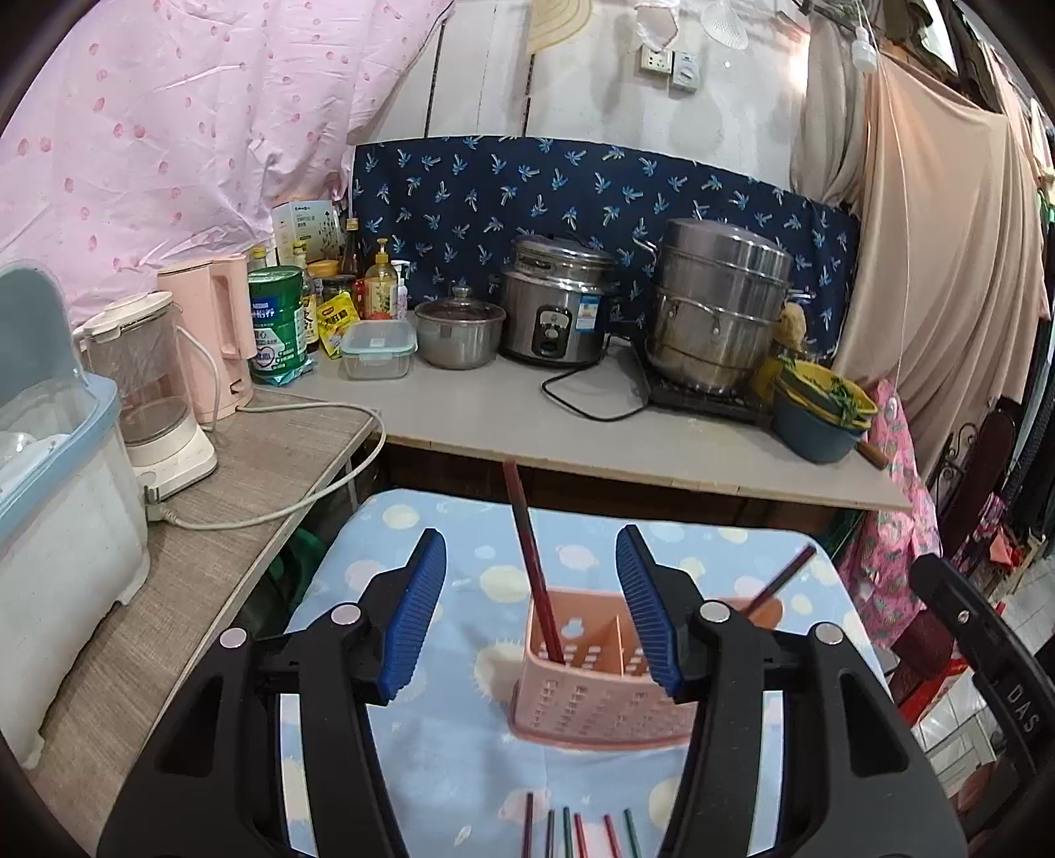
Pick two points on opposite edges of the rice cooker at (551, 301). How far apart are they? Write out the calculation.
Physical size ~ 21.8 cm
Edge pixels: (504, 296), (608, 307)
Size in pixels = sqrt((608 - 504)**2 + (307 - 296)**2) = 105 px
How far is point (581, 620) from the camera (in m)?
0.260
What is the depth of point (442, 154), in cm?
87.1
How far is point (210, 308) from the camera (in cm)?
41.7
